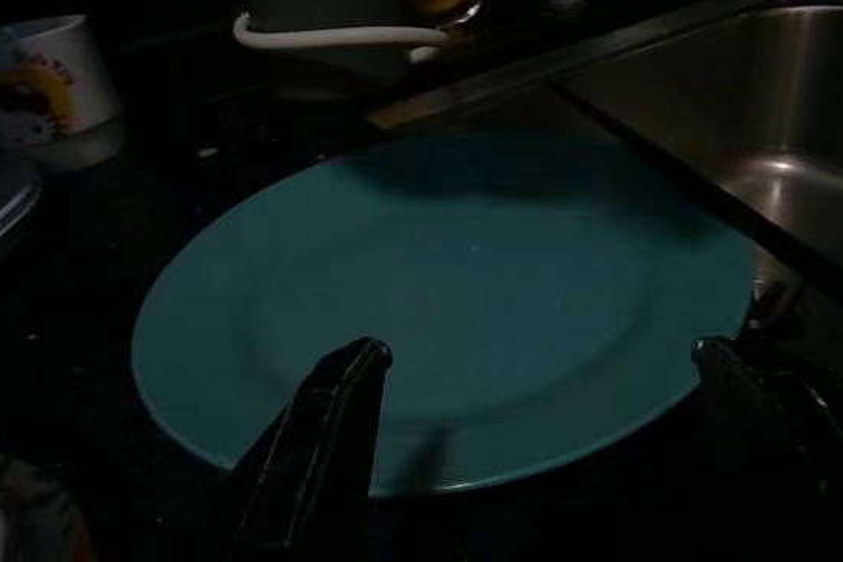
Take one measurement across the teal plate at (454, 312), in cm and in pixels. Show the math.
Real span: about 20.1 cm
Opposite edges: (136, 333), (748, 294)
Span in pixels = sqrt((748 - 136)^2 + (333 - 294)^2) = 613 px
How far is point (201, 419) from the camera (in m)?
0.177
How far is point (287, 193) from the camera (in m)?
0.306
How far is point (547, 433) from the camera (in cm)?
15.9
